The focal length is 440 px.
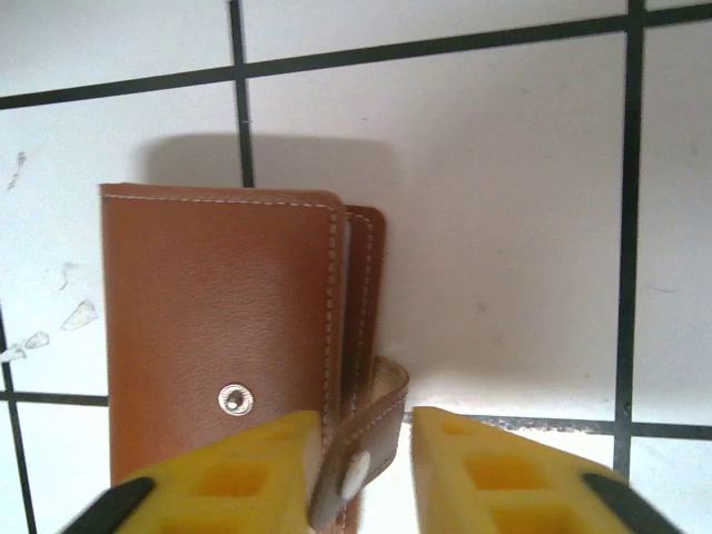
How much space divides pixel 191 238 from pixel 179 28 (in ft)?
0.21

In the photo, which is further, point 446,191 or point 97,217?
point 97,217

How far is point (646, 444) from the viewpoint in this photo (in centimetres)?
11.3

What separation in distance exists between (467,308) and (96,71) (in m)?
0.13

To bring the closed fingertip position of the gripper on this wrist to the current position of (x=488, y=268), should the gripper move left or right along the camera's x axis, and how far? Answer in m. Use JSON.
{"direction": "right", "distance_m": 0.033}

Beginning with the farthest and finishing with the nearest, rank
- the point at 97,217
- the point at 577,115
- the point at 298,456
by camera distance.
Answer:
the point at 97,217
the point at 577,115
the point at 298,456

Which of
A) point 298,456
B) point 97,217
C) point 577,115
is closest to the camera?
point 298,456

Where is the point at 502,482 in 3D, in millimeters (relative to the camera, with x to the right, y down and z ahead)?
(24, 35, 72)

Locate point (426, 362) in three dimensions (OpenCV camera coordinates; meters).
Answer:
(0.020, 0.025, 0.123)

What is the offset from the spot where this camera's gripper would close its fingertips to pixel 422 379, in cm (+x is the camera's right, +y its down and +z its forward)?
(1.7, -0.4, 3.1)

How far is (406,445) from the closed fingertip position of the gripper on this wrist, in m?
0.04

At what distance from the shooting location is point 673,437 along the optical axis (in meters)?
0.11

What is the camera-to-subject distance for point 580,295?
112mm

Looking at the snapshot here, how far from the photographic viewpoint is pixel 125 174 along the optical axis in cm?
13.5

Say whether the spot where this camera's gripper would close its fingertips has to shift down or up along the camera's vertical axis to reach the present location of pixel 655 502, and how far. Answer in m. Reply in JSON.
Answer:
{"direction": "down", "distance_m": 0.026}

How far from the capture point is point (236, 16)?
120 mm

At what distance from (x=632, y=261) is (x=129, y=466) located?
0.14 metres

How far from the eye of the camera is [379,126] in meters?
0.12

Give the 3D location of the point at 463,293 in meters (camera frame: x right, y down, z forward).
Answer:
(0.029, 0.006, 0.118)

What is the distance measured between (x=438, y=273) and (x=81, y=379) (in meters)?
0.13

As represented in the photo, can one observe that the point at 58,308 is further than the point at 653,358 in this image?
Yes

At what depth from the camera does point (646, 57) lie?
10.1 centimetres

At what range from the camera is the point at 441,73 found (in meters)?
0.11

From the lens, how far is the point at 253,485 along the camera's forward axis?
2.76 inches

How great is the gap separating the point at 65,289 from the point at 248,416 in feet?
0.28

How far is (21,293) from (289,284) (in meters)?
0.11

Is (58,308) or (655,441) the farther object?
(58,308)
